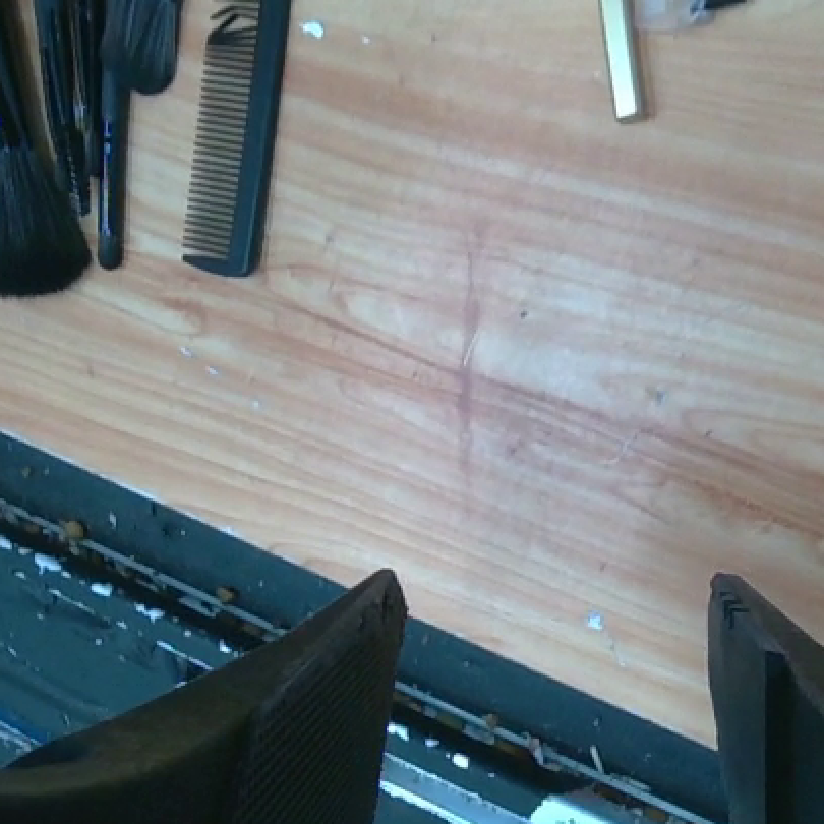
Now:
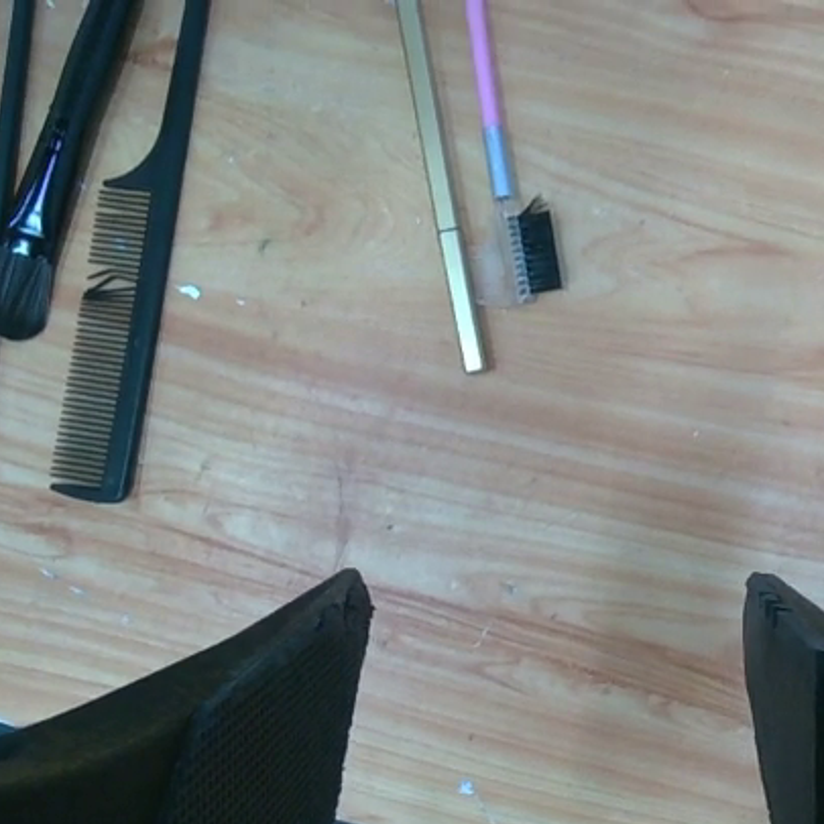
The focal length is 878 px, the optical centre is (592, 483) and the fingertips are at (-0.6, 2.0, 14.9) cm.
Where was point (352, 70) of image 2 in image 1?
out of view
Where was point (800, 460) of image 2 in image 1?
out of view
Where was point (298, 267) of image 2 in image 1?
out of view
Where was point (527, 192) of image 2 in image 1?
out of view
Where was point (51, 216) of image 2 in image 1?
out of view
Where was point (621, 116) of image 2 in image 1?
out of view
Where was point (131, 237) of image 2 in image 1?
out of view
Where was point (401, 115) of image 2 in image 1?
out of view
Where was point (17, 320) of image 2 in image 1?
[144, 71]
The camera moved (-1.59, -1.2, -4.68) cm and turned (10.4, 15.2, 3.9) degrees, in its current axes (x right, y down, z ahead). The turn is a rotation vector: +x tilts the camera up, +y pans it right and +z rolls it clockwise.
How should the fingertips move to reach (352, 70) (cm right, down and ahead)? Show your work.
In image 1: out of view, so can't triangulate
Estimated depth ~ 25.1 cm
Right of the camera = (x - centre x) * depth / focal length = (352 - 592) * 25.1 / 878 = -6.9 cm
Down from the camera = (y - centre y) * depth / focal length = (70 - 483) * 25.1 / 878 = -11.8 cm
Offset = (right, down, depth) - fingertips = (-6.9, -11.8, 25.1) - (-0.6, 2.0, 14.9) = (-6.3, -13.8, 10.2) cm
Would the fingertips close on that exact spot? no
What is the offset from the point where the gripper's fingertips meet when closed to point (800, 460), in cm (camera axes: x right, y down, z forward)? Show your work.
In image 1: out of view, so can't triangulate
Estimated depth ~ 24.3 cm
Right of the camera = (x - centre x) * depth / focal length = (800 - 592) * 24.3 / 878 = 5.8 cm
Down from the camera = (y - centre y) * depth / focal length = (460 - 483) * 24.3 / 878 = -0.6 cm
Offset = (right, down, depth) - fingertips = (5.8, -0.6, 24.3) - (-0.6, 2.0, 14.9) = (6.4, -2.6, 9.4) cm
Would the fingertips close on that exact spot? no
